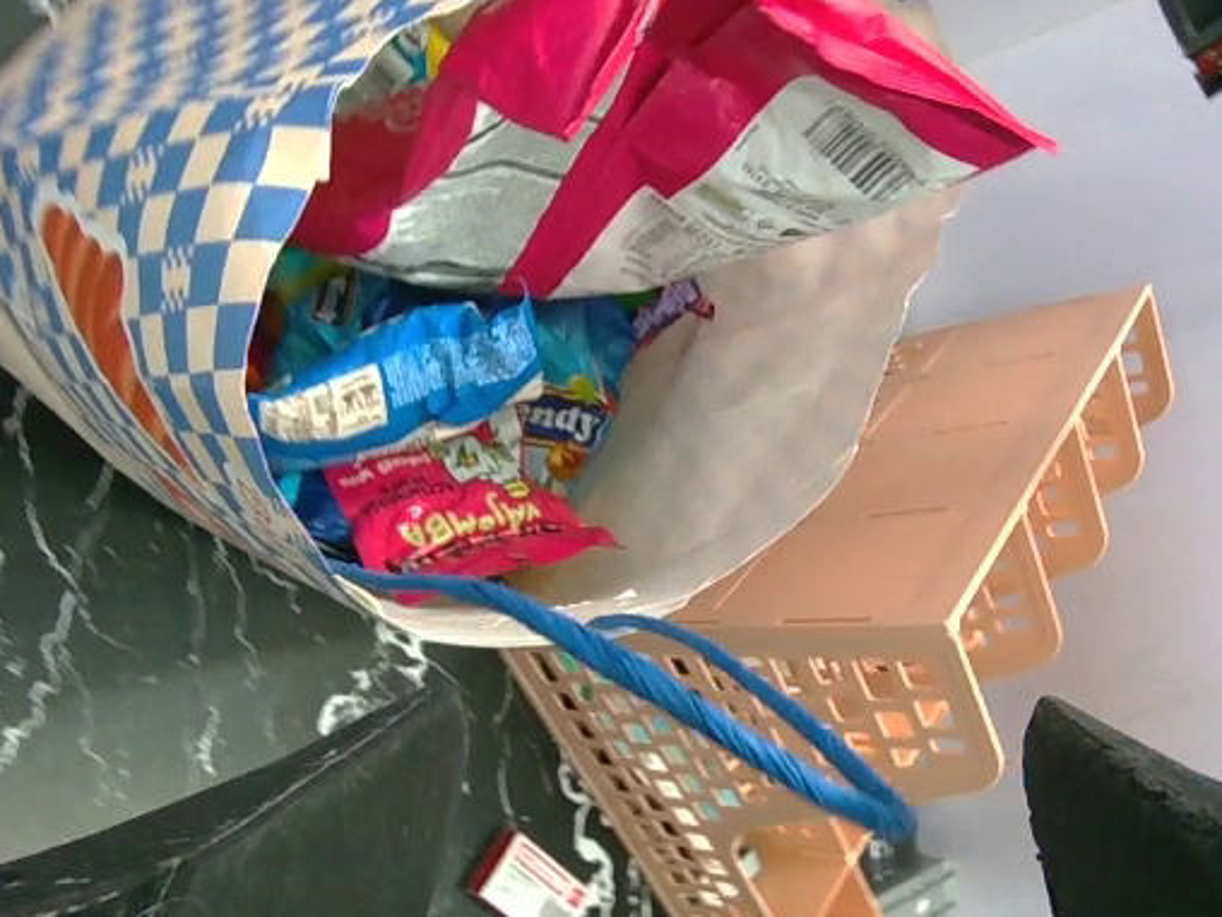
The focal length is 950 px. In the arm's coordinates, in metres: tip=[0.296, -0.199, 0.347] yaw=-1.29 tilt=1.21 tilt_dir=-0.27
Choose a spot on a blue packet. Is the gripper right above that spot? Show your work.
Blue packet: pixel (395, 386)
Spot straight below the gripper: (25, 658)
Gap right in the picture ≈ 0.066 m
Gap up in the picture ≈ 0.094 m
Picture right, in the arm's axes = (cos(yaw), sin(yaw)) = (cos(-1.29), sin(-1.29)) = (0.277, -0.961)
Picture up, in the arm's axes = (-sin(yaw), cos(yaw)) = (0.961, 0.277)
Move = gap right × picture right + gap up × picture up = 0.066 × (0.277, -0.961) + 0.094 × (0.961, 0.277) = (0.109, -0.037) m
Target = tip + move = (0.296, -0.199) + (0.109, -0.037) = (0.405, -0.236) m
Length of the move = √(0.109² + (-0.037)²) = 0.115 m
Lined up (within 0.02 m)? 0.115 ≥ 0.02, so no
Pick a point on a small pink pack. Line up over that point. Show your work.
Small pink pack: pixel (443, 525)
Spot straight below the gripper: (25, 658)
Gap right in the picture ≈ 0.092 m
Gap up in the picture ≈ 0.049 m
Picture right, in the arm's axes = (cos(yaw), sin(yaw)) = (cos(-1.29), sin(-1.29)) = (0.277, -0.961)
Picture up, in the arm's axes = (-sin(yaw), cos(yaw)) = (0.961, 0.277)
Move = gap right × picture right + gap up × picture up = 0.092 × (0.277, -0.961) + 0.049 × (0.961, 0.277) = (0.073, -0.075) m
Target = tip + move = (0.296, -0.199) + (0.073, -0.075) = (0.369, -0.274) m
Length of the move = √(0.073² + (-0.075)²) = 0.105 m
Lined up already (within 0.02 m)? 0.105 ≥ 0.02, so no
